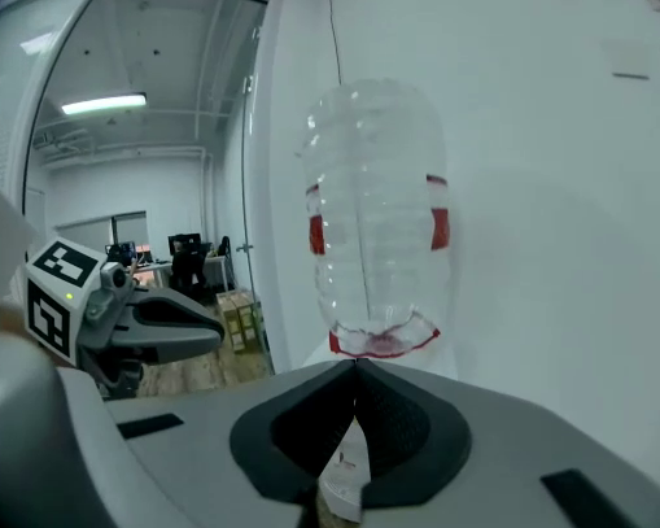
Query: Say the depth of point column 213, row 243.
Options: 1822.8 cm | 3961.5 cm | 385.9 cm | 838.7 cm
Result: 385.9 cm
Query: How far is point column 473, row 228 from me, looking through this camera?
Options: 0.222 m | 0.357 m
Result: 0.357 m
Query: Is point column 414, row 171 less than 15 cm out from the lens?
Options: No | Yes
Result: No
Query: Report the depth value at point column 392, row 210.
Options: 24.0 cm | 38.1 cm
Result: 24.0 cm
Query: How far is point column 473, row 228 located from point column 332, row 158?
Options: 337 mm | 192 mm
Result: 337 mm
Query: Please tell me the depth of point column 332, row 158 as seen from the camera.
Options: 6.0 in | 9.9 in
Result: 9.9 in
